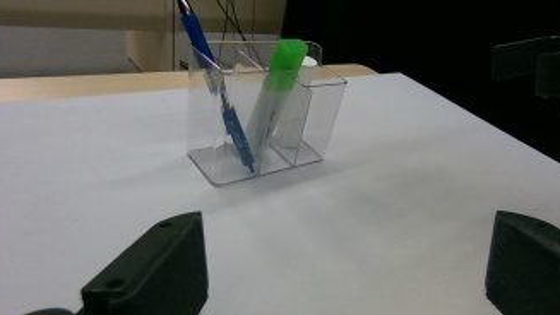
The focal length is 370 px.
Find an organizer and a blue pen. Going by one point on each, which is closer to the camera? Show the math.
Organizer: pixel (285, 120), depth ~ 31.8 cm
Blue pen: pixel (216, 84), depth ~ 27.0 cm
Compare the depths: 27.0 < 31.8
Closer: blue pen
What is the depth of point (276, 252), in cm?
27.8
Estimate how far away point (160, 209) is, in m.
0.283
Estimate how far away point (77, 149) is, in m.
0.315
